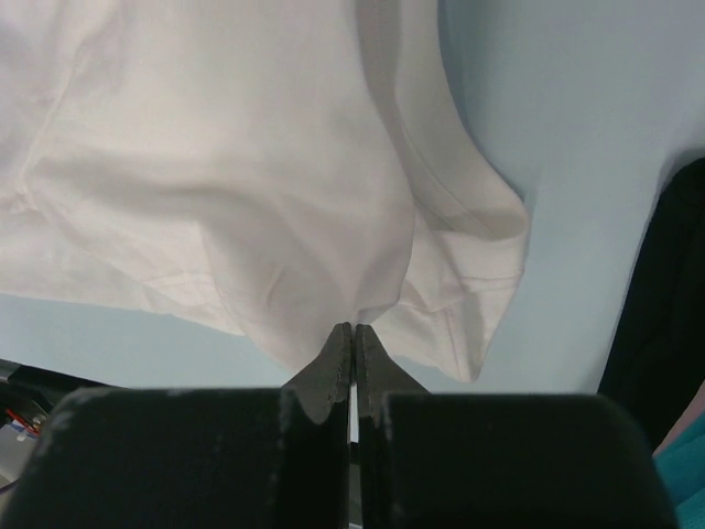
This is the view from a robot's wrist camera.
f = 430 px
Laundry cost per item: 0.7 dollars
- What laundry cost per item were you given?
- 0.7 dollars per item
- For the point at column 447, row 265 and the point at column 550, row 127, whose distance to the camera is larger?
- The point at column 447, row 265.
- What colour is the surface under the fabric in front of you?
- The surface is pale blue-grey.
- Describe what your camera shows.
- Two dark gripper fingers meet at the edge of a crumpled whitish piece of fabric on a pale surface, with black and teal material at the right edge.
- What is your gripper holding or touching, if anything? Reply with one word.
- Fabric
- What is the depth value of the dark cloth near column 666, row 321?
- About 15.9 centimetres.
